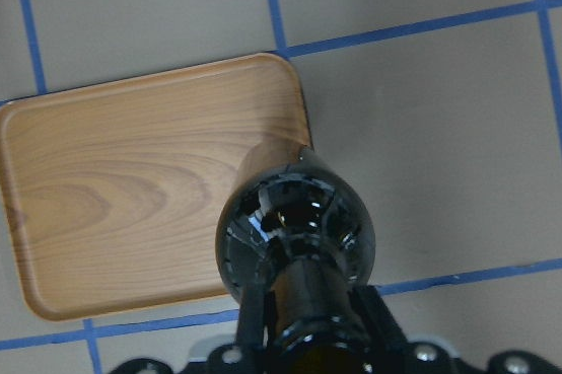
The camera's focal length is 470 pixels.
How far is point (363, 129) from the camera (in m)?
0.448
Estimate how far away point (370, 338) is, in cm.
12.9
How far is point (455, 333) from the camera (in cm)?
45.1
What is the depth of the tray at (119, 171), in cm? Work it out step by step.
Real size: about 22.3 cm
Opposite edges: (138, 77), (181, 300)
Apparent size = sqrt((181 - 138)^2 + (300 - 77)^2) = 227 px
Distance from the camera = focal length * real size / apparent size = 470 * 22.3 / 227 = 46.2 cm
